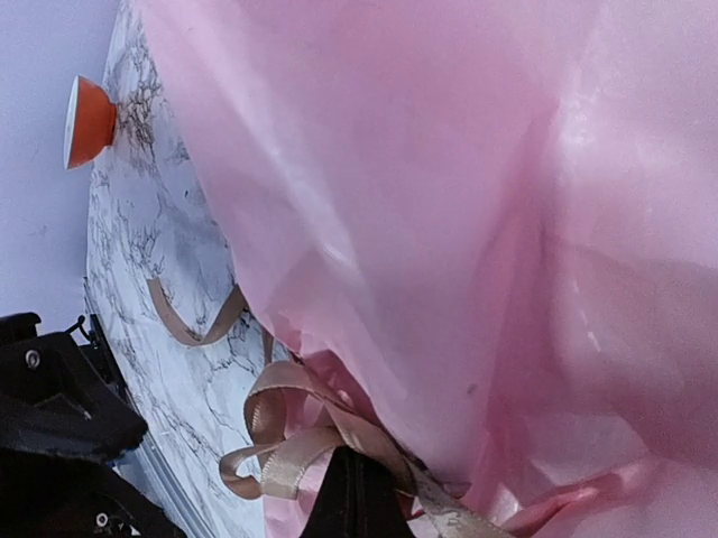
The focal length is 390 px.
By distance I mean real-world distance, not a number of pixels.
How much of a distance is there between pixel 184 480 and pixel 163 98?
1.084 ft

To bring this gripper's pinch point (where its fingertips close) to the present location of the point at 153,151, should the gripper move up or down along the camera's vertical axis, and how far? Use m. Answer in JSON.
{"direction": "up", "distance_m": 0.143}

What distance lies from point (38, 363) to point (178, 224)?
0.14 metres

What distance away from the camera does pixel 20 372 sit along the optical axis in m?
0.10

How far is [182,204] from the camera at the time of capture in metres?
0.23

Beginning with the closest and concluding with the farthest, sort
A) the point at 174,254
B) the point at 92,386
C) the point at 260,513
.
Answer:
the point at 92,386, the point at 260,513, the point at 174,254

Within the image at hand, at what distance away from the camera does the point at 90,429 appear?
0.275 feet

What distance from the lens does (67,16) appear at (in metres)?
0.42

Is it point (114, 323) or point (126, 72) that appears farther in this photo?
point (114, 323)

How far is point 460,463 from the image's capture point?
0.08 m

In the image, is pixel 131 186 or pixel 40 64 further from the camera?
pixel 40 64

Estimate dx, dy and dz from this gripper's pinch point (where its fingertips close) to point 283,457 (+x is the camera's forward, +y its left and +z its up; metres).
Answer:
(0.001, 0.019, 0.000)

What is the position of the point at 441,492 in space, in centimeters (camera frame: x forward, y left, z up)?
(7.7, -2.1, -5.2)

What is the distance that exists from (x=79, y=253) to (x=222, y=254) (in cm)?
60.8

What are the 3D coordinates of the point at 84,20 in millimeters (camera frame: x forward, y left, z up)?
(446, 439, 407)

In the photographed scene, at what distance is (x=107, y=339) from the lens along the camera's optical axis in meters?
0.48

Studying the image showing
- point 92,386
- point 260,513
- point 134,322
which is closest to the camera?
point 92,386

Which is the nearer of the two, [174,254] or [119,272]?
[174,254]

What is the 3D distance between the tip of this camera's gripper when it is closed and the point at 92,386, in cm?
8.5

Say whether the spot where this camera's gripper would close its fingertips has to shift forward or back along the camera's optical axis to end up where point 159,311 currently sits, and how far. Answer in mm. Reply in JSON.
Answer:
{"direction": "forward", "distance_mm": 180}

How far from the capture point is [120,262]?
0.37 meters

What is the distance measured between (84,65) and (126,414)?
66.0 centimetres

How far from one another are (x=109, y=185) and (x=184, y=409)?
0.30 metres

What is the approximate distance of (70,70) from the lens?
467 millimetres

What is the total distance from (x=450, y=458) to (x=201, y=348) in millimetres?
186

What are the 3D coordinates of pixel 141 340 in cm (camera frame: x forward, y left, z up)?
(32.9, 19.8, -7.1)

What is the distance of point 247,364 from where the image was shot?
186 mm
